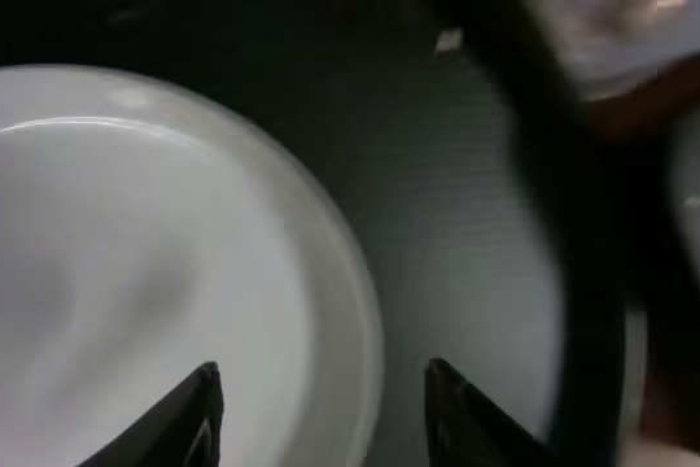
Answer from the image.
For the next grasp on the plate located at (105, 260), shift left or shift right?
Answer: Looks like left.
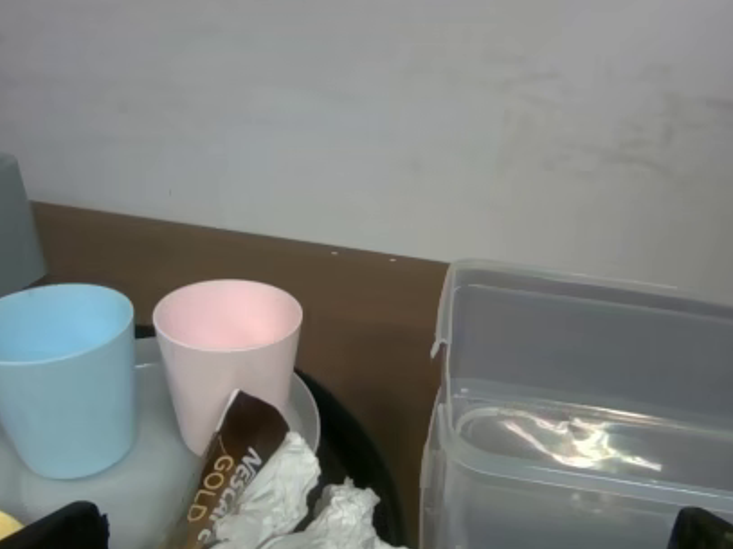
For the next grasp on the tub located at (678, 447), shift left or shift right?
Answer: Looks like right.
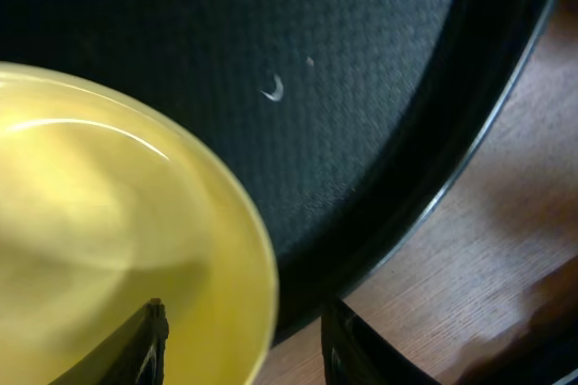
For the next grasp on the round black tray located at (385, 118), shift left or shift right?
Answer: Looks like right.
